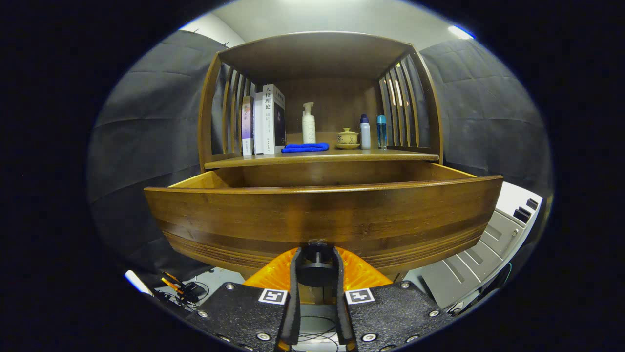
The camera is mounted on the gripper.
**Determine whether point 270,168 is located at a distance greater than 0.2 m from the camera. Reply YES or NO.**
YES

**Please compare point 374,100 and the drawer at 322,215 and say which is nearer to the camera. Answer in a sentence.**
The drawer at 322,215 is closer to the camera.

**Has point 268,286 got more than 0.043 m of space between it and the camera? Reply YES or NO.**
YES

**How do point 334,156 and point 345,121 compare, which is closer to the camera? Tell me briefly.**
Point 334,156, I think.

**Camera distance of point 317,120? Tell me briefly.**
About 0.618 m.

